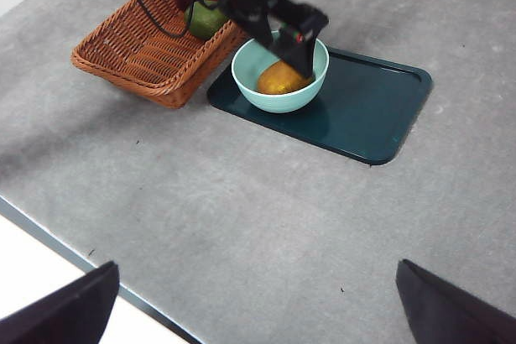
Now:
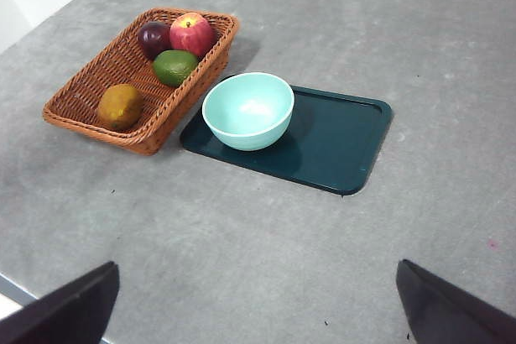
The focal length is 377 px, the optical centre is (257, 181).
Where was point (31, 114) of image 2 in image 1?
[59, 58]
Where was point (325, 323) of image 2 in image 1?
[341, 290]
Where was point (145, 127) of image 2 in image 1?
[173, 79]
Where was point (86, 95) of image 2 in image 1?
[115, 42]
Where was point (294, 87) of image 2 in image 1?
[329, 48]
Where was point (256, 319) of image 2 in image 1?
[272, 279]
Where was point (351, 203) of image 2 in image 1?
[379, 174]
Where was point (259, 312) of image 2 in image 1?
[275, 273]
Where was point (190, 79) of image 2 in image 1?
[222, 31]
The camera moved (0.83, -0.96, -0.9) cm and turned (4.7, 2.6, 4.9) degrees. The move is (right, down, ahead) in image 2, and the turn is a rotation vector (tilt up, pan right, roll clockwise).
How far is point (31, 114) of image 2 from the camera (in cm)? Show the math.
Match in image 1: (59, 58)
Lens distortion: small
Without the rotation = (59, 58) rotated by (-4.7, -2.6, -4.9) degrees = (33, 107)
Disparity in y = 107 - 114 = -7 px, too small to triangulate
Depth: about 64.0 cm
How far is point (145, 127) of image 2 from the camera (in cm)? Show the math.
Match in image 1: (173, 79)
Lens distortion: small
Without the rotation = (173, 79) rotated by (-4.7, -2.6, -4.9) degrees = (149, 119)
Disparity in y = 119 - 127 = -8 px, too small to triangulate
Depth: about 48.2 cm
